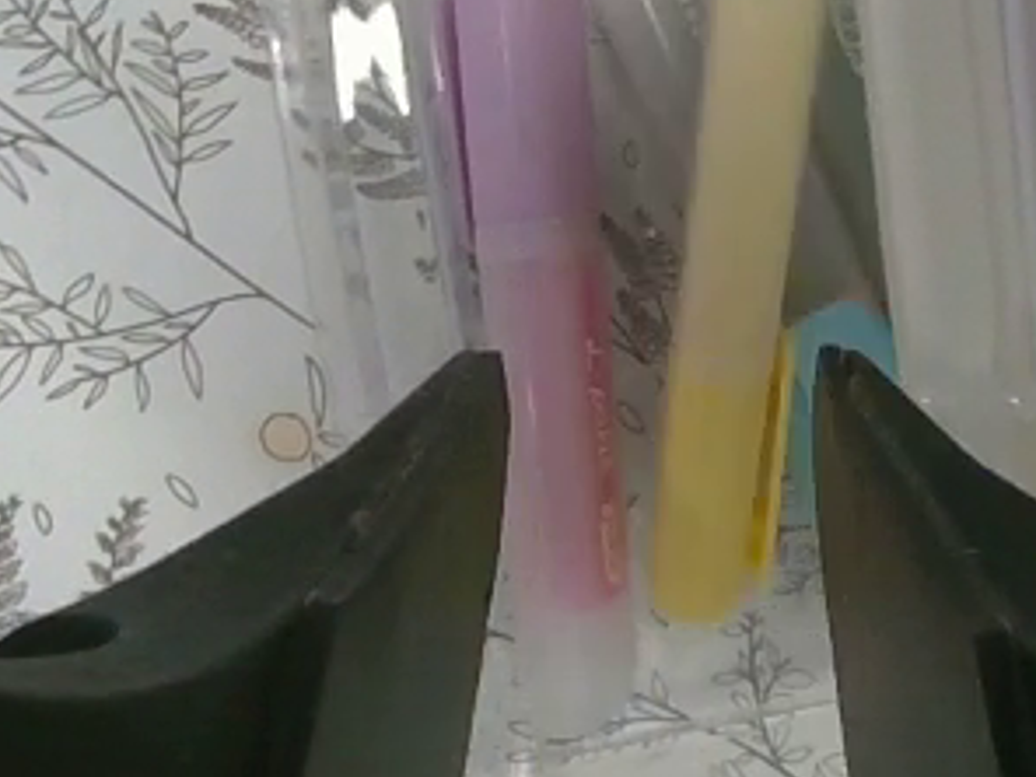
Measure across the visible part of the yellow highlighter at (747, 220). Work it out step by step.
True span ≈ 1.5 cm
Opposite edges: (691, 215), (792, 225)
Apparent span = √((792 - 691)² + (225 - 215)²) = 101 px
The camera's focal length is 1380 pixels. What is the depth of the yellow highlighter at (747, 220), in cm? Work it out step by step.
Distance from the camera = focal length · true span / apparent span = 1380 · 1.5 / 101 = 20.5 cm
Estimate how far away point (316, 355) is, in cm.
22.8
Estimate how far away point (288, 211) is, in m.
0.227
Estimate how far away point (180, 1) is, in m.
0.224
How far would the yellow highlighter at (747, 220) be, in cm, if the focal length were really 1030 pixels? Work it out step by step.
Distance from the camera = focal length · true span / apparent span = 1030 · 1.5 / 101 = 15.3 cm
